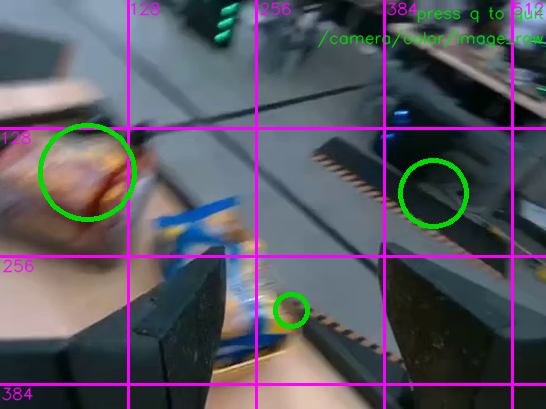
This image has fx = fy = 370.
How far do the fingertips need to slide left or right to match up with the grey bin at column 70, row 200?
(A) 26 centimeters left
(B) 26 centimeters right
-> (A) 26 centimeters left
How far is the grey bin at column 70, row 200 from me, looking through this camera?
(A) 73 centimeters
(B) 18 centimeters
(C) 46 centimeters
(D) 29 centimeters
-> (C) 46 centimeters
